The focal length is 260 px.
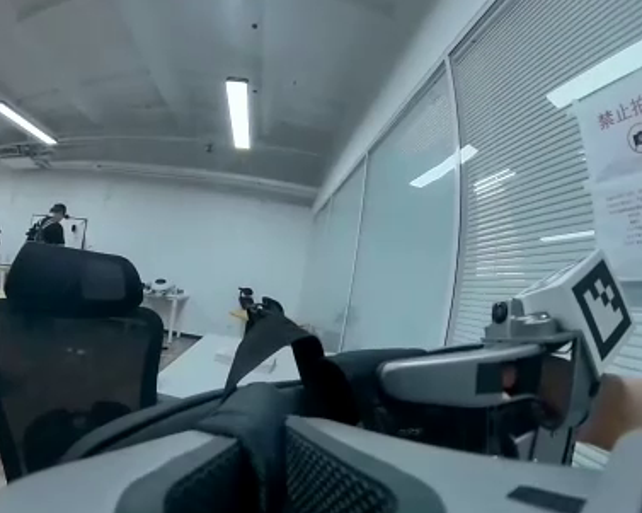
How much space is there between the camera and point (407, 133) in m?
1.61

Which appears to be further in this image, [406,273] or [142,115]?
[142,115]

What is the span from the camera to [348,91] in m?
2.92

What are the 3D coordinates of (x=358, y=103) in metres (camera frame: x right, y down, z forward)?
(0.462, -1.713, 2.763)

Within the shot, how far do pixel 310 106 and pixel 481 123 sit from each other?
2796 millimetres

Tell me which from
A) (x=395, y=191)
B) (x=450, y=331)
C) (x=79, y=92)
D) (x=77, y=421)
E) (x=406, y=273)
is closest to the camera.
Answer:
(x=77, y=421)

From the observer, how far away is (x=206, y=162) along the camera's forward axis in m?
3.68

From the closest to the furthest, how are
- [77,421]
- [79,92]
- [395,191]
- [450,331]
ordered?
1. [77,421]
2. [450,331]
3. [395,191]
4. [79,92]

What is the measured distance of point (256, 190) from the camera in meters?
4.05

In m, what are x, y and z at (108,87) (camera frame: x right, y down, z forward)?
(-2.895, -2.612, 2.647)

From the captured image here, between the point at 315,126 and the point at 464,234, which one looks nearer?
the point at 464,234

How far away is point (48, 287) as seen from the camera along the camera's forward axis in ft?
1.29

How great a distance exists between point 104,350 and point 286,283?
11.460ft

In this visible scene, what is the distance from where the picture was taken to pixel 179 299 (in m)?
3.43

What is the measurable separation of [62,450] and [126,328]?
1.249 ft

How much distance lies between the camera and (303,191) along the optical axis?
12.926 feet

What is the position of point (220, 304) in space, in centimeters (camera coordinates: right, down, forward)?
(-154.8, 73.0, 372.0)

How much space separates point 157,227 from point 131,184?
951 millimetres

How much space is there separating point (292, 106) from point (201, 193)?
192.2cm

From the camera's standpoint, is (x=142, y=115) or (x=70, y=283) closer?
(x=70, y=283)

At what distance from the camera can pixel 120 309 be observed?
0.56 m

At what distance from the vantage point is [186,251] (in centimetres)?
369.5

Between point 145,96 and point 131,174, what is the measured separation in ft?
4.47
